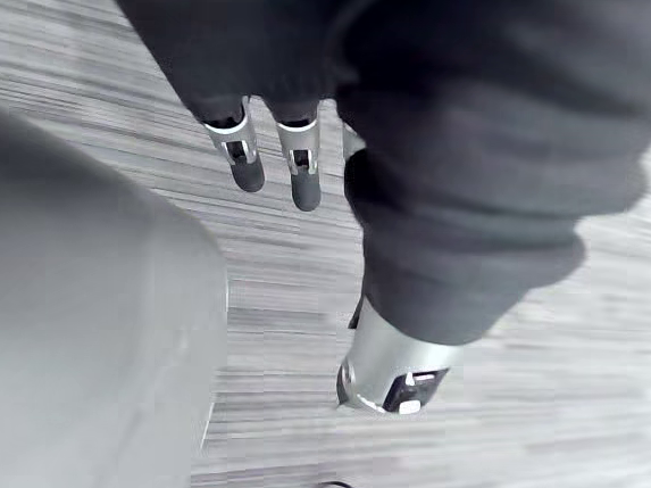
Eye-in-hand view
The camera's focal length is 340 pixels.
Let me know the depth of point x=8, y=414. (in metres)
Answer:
0.110 m
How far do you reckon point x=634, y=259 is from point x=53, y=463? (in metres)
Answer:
1.105 m
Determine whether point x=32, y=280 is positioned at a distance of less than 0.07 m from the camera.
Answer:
no
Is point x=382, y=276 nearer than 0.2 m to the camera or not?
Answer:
yes
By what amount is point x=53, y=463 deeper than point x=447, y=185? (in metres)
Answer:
0.059 m
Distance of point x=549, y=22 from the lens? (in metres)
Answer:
0.044 m
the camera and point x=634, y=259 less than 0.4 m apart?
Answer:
no
